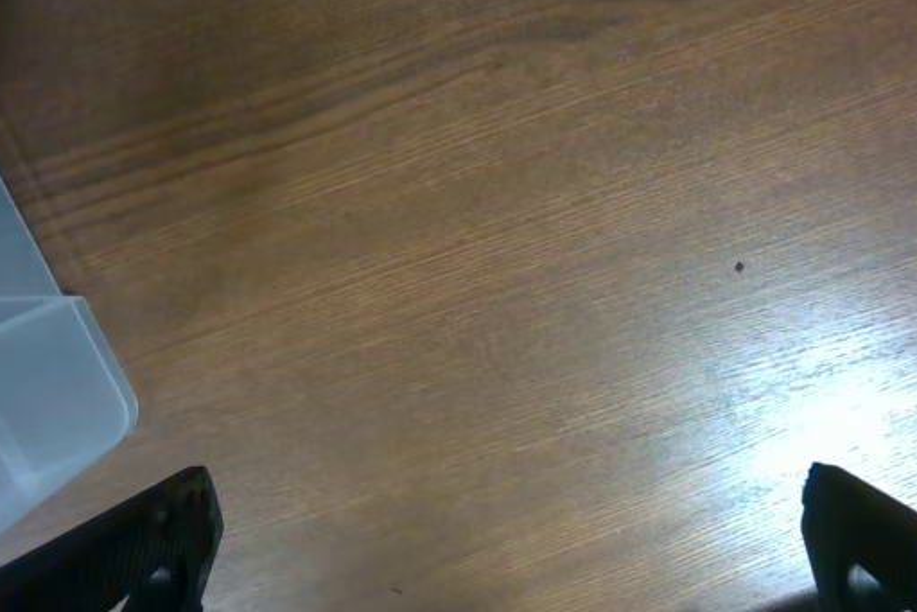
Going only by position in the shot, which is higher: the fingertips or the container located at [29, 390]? The container located at [29, 390]
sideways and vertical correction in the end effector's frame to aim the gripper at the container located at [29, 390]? 0.234 metres to the left / 0.095 metres down
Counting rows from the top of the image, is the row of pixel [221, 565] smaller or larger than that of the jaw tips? Larger
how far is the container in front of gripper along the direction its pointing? About 0.166 metres
